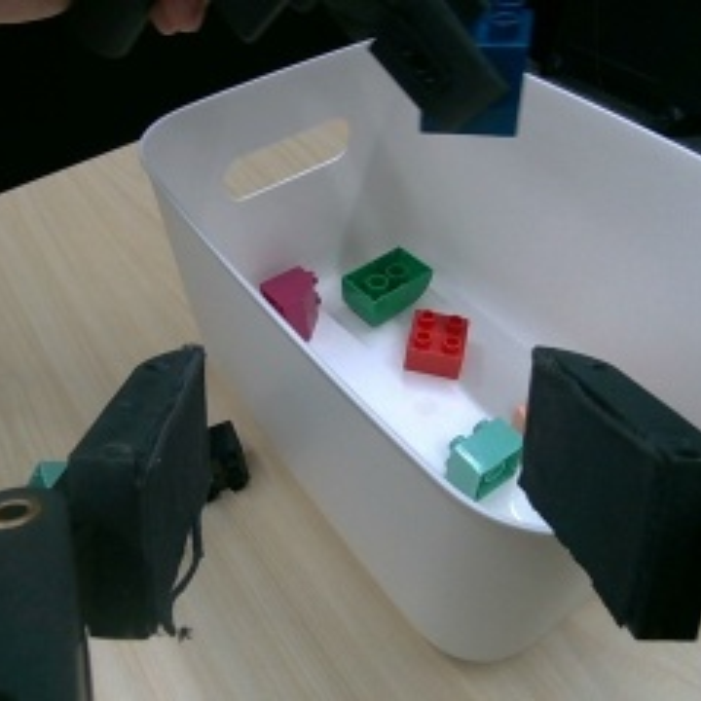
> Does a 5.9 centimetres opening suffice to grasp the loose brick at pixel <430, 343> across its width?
Yes
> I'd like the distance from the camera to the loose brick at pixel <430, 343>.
Approx. 35.8 centimetres
